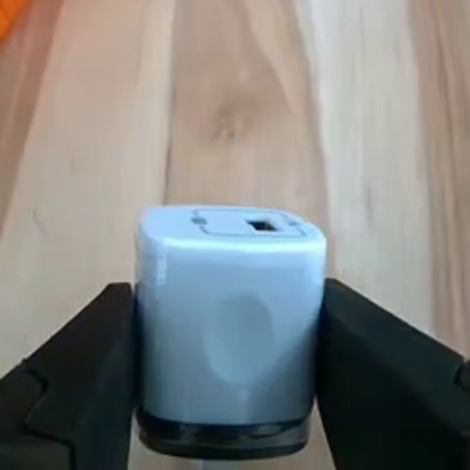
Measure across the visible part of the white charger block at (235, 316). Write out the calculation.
Physical size ≈ 2.6 cm
Edges: (139, 314), (315, 319)
Size in pixels = sqrt((315 - 139)^2 + (319 - 314)^2) = 176 px
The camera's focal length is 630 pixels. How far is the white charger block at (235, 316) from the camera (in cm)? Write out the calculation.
Depth = focal length * physical size / size in pixels = 630 * 2.6 / 176 = 9.3 cm
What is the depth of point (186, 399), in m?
0.093
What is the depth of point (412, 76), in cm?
15.8
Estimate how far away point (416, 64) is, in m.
0.160
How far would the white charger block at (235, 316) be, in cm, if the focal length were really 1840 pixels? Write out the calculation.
Depth = focal length * physical size / size in pixels = 1840 * 2.6 / 176 = 27.2 cm
